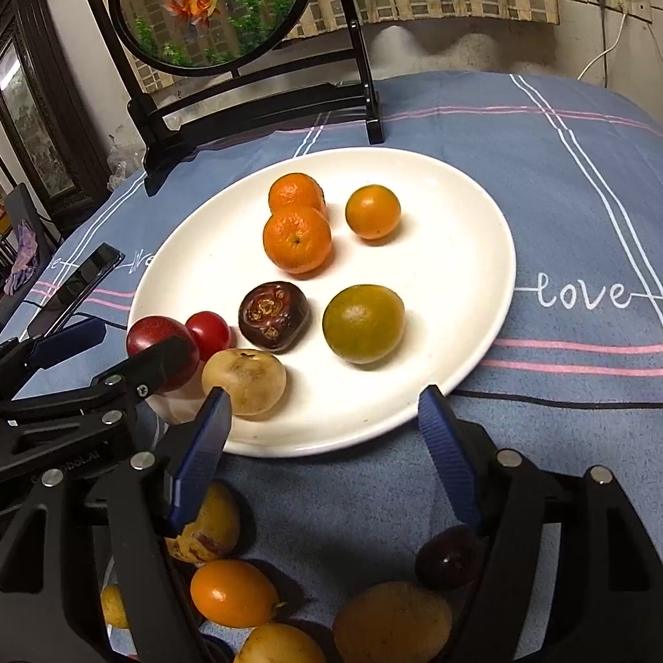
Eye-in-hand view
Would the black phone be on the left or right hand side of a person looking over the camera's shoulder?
left

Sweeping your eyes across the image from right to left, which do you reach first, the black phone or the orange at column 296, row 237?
the orange

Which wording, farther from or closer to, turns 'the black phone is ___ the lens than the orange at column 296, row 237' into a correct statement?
farther from

